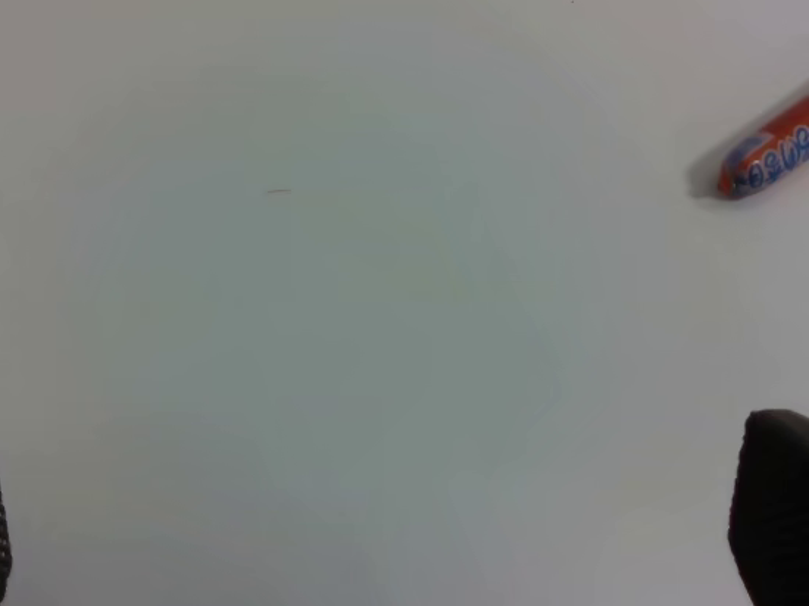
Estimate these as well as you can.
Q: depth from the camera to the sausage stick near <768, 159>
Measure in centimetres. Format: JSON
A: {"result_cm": 44.2}
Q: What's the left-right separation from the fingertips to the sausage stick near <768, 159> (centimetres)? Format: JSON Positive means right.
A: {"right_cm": 20.8}
